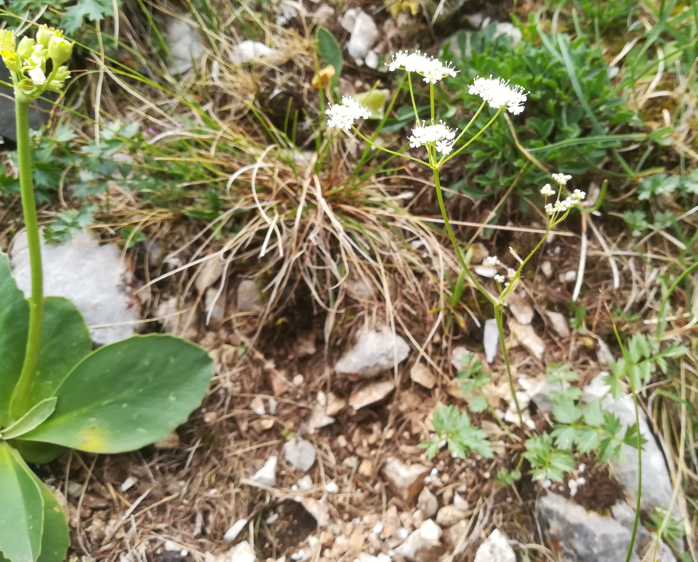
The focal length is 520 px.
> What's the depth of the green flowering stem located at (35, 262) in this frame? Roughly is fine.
About 19 centimeters.
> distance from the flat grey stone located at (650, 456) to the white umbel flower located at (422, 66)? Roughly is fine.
About 20 centimeters.
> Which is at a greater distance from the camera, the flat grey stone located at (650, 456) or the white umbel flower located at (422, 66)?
The flat grey stone.
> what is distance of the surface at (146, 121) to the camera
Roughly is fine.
About 30 centimeters.
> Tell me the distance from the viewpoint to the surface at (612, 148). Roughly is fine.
About 27 centimeters.
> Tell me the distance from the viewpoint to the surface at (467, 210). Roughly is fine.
About 29 centimeters.
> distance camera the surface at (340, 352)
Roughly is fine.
About 28 centimeters.
